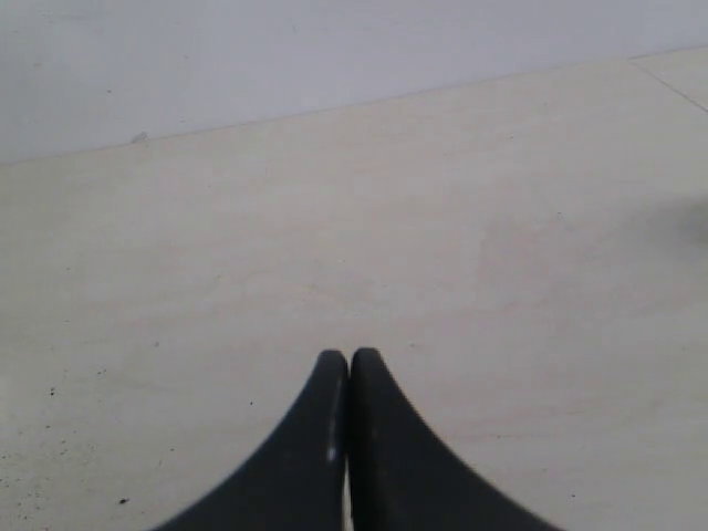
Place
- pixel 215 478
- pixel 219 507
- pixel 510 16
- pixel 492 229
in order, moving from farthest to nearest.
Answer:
pixel 510 16 > pixel 492 229 > pixel 215 478 > pixel 219 507

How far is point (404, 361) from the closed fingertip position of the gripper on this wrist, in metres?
0.220

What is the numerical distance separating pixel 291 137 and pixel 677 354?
1.443 feet

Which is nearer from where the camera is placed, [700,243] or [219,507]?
[219,507]

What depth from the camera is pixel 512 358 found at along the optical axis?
1.062ft

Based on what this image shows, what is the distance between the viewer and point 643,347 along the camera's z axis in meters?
0.317

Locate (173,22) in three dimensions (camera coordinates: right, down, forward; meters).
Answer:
(-0.193, -0.236, 0.592)

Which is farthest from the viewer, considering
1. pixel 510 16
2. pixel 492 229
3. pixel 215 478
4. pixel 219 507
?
pixel 510 16

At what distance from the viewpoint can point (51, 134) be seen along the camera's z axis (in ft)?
2.177

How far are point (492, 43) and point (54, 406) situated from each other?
22.01 inches

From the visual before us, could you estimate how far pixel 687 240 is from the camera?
38.3cm

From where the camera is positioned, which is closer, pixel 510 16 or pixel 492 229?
pixel 492 229

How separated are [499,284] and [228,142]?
0.388m

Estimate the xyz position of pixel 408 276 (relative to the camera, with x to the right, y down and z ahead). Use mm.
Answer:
(41, 25, 398)

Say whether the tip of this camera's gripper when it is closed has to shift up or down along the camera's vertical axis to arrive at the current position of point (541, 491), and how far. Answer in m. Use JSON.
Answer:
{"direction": "down", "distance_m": 0.086}

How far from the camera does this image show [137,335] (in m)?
0.391

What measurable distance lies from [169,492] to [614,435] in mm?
230

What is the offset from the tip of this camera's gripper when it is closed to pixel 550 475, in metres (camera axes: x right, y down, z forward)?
(0.096, 0.080, 0.145)

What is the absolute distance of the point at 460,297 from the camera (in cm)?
37.2

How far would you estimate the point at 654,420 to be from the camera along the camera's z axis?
279 mm

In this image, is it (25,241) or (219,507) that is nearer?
(219,507)

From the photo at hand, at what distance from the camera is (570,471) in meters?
0.265

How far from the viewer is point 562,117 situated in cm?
56.0

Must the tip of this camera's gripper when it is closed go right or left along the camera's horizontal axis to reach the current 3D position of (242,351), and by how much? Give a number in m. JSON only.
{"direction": "left", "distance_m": 0.072}

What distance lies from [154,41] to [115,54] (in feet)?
0.155

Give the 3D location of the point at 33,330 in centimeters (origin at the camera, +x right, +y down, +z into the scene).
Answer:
(-23.9, 6.6, 41.3)

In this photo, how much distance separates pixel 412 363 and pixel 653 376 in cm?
13.2
